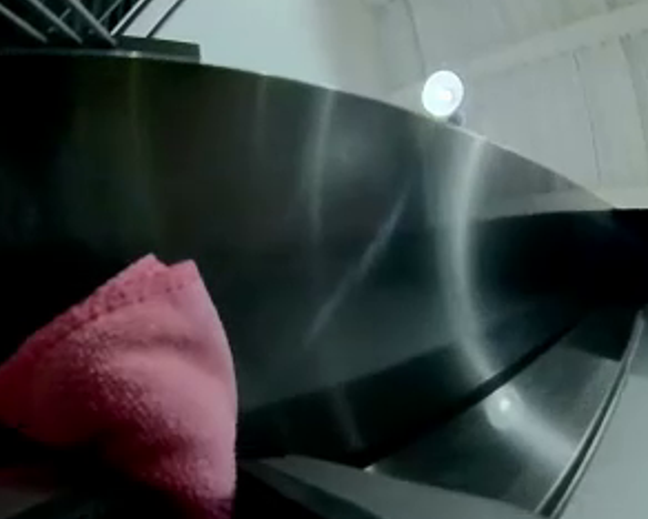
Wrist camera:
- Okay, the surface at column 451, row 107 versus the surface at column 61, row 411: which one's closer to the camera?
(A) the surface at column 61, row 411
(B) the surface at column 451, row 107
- (A) the surface at column 61, row 411
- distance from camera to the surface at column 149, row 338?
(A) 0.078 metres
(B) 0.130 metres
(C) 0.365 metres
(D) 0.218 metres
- (A) 0.078 metres
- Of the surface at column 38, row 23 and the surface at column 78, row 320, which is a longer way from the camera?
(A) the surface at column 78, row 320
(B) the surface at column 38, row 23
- (B) the surface at column 38, row 23
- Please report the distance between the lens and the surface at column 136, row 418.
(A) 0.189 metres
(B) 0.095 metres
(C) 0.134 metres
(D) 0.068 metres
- (D) 0.068 metres
